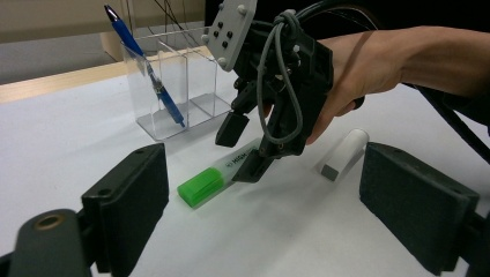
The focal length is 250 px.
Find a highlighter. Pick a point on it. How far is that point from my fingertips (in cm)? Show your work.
Where the fingertips would meet: pixel (266, 155), depth ~ 11.4 cm
Highlighter: pixel (202, 187), depth ~ 23.6 cm
Forward = object depth - fingertip depth = 23.6 - 11.4 = 12.2 cm
Right of the fingertips ~ -4.9 cm
Down from the fingertips ~ 3.9 cm
Total distance = sqrt(forward**2 + right**2 + down**2) = sqrt(12.2**2 + (-4.9)**2 + 3.9**2) = 13.7 cm
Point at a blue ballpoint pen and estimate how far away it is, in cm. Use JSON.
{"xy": [119, 27], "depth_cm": 25.0}
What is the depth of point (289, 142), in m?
0.194
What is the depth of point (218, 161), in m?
0.284
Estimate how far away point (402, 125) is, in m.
0.391
